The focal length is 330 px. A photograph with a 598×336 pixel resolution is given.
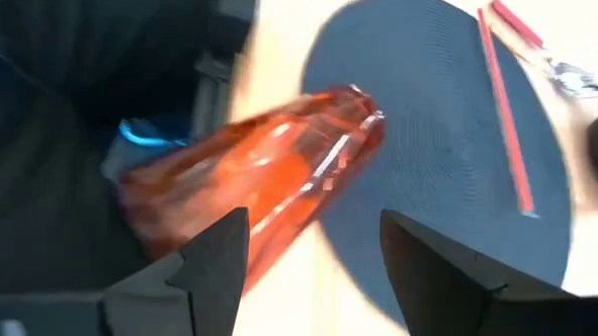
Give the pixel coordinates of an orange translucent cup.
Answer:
(250, 186)

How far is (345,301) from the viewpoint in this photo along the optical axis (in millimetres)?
259

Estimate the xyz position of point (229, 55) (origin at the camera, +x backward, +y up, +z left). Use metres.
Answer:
(-0.243, 0.085, 0.053)

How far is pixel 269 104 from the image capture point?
0.894ft

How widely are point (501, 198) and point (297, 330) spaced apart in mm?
256

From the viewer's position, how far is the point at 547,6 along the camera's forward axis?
0.494 meters

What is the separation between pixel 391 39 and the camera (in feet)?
1.129

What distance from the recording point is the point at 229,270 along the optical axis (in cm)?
7.6

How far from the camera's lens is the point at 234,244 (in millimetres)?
80

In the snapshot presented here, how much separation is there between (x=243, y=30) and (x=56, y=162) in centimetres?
22.9

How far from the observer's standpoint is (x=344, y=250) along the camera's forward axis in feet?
0.870

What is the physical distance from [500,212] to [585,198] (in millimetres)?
158

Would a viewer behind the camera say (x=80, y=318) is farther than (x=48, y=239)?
No

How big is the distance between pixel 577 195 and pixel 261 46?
0.418 meters

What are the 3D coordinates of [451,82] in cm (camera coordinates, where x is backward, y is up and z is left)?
(-36.4, 9.5, -16.9)

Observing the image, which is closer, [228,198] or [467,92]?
[228,198]

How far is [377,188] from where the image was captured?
290 mm

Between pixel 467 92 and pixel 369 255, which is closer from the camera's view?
pixel 369 255
